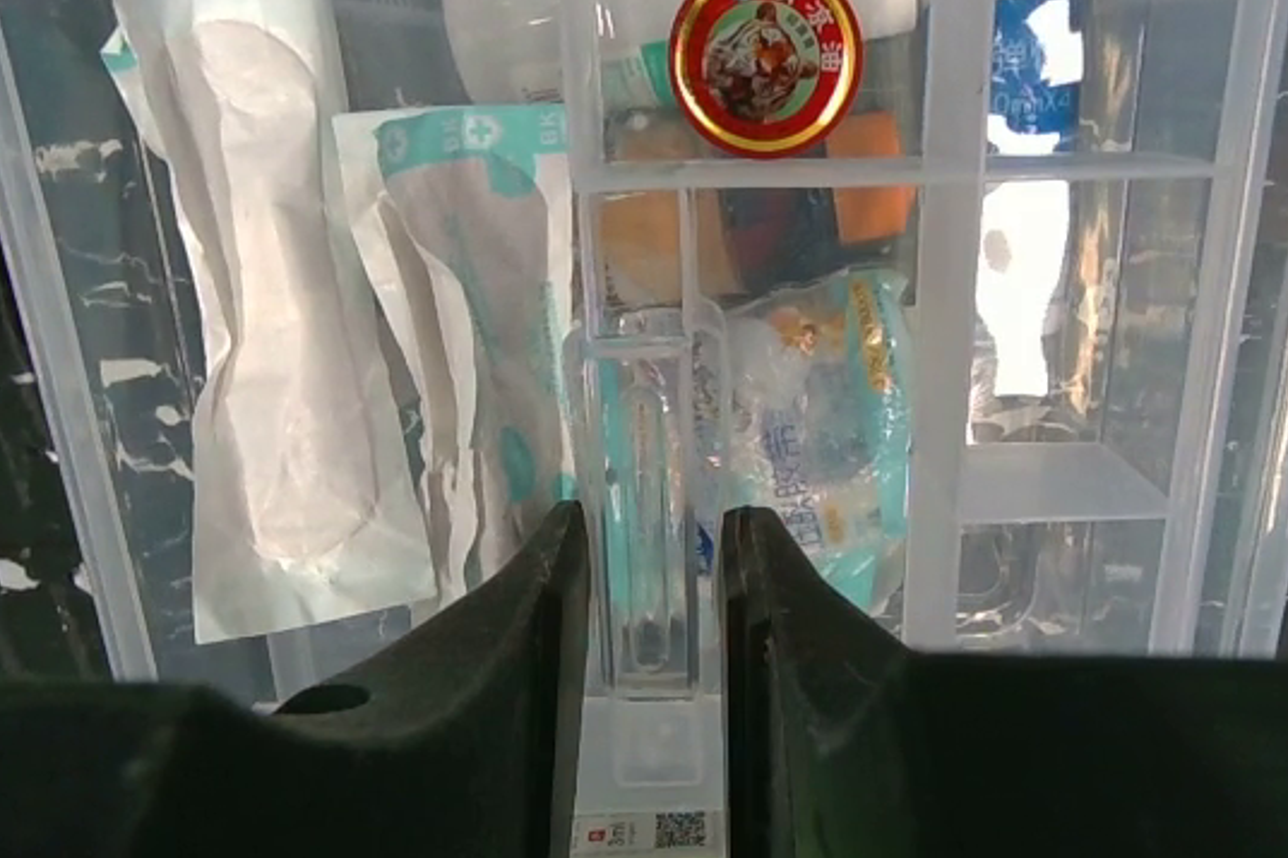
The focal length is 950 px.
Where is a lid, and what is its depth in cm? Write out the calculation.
Location: (765, 32)
Edge pixels: (671, 56), (861, 56)
Span in pixels = 861 - 671 = 190 px
True span ≈ 2.4 cm
Distance from the camera = focal length × true span / span in pixels = 950 × 2.4 / 190 = 12.0 cm
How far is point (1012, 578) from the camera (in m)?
0.268
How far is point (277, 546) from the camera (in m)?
0.131
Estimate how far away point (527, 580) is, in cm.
10.5
